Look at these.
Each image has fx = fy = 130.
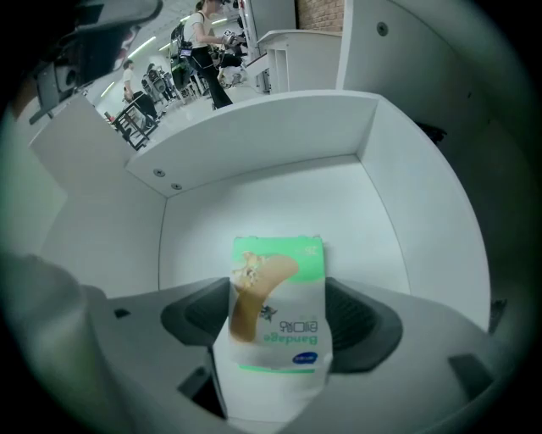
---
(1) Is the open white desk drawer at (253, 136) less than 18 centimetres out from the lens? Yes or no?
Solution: yes
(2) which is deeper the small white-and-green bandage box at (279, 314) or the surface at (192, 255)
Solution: the surface at (192, 255)
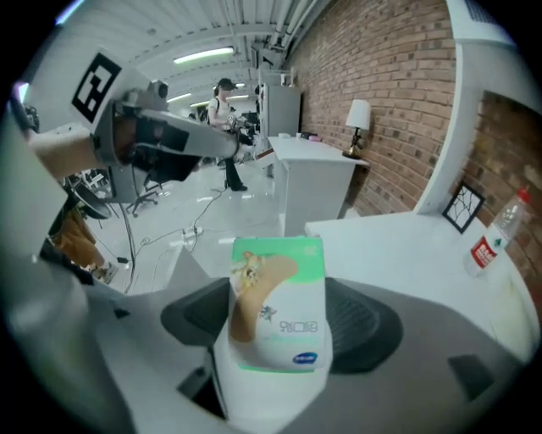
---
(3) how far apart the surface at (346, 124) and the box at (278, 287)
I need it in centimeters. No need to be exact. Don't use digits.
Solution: one hundred centimetres
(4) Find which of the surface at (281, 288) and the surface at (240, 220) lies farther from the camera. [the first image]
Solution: the surface at (240, 220)
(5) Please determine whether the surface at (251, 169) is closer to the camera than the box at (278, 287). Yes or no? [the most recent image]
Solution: no
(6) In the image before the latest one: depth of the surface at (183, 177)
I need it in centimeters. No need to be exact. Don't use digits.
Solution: fourteen centimetres
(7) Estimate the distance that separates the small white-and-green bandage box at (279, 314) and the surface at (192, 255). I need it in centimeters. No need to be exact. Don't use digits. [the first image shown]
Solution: eleven centimetres
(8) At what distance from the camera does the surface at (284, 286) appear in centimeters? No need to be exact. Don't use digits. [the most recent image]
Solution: eight centimetres
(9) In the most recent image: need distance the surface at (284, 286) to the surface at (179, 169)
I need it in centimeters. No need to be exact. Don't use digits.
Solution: eighteen centimetres
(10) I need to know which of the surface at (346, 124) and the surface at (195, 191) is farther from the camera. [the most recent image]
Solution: the surface at (195, 191)
